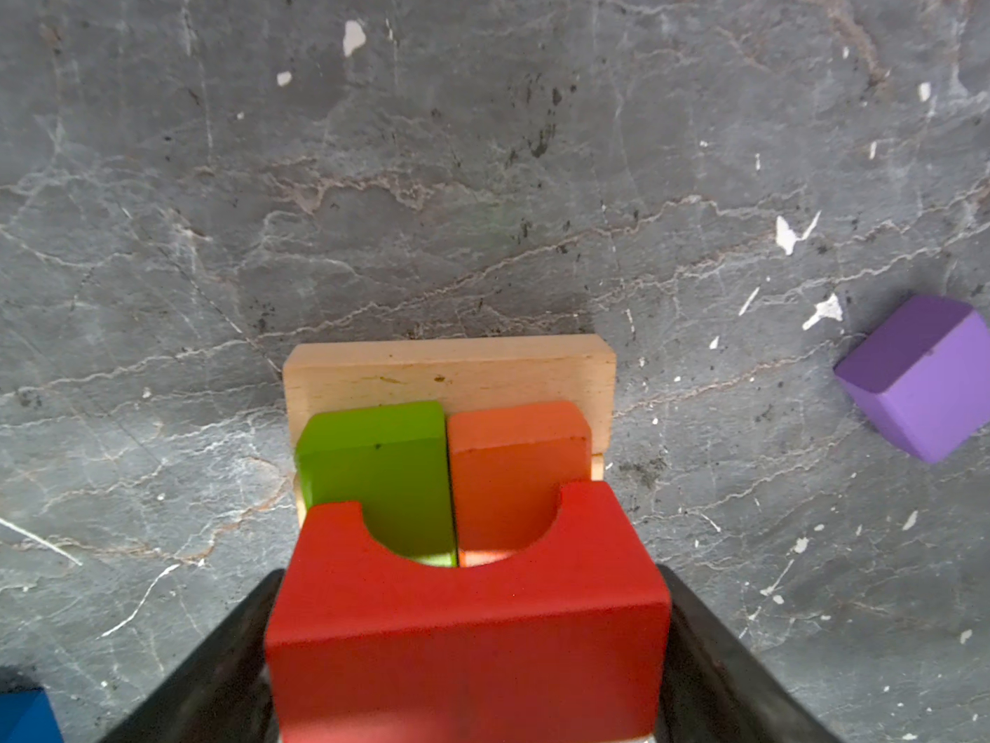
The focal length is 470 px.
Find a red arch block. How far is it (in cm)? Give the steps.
Position in the image: (425, 664)
Opposite edges: (265, 645), (669, 610)
Size in the image = sqrt((669 - 265)^2 + (645 - 610)^2) = 406 px
Actual size ≈ 6.0 cm
Depth = focal length * actual size / size in the image = 470 * 6.0 / 406 = 6.9 cm
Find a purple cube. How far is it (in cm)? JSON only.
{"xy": [930, 380], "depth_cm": 11.8}
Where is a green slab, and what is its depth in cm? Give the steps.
Position in the image: (369, 453)
Opposite edges: (303, 495), (449, 482)
Size in the image = sqrt((449 - 303)^2 + (495 - 482)^2) = 147 px
Actual size ≈ 2.9 cm
Depth = focal length * actual size / size in the image = 470 * 2.9 / 147 = 9.3 cm
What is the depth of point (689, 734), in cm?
7.3
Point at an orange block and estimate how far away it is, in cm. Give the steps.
Position in the image: (519, 450)
Opposite edges: (452, 491), (590, 474)
Size in the image = sqrt((590 - 452)^2 + (491 - 474)^2) = 139 px
Actual size ≈ 2.9 cm
Depth = focal length * actual size / size in the image = 470 * 2.9 / 139 = 9.8 cm
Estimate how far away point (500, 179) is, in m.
0.11
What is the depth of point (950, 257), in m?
0.12
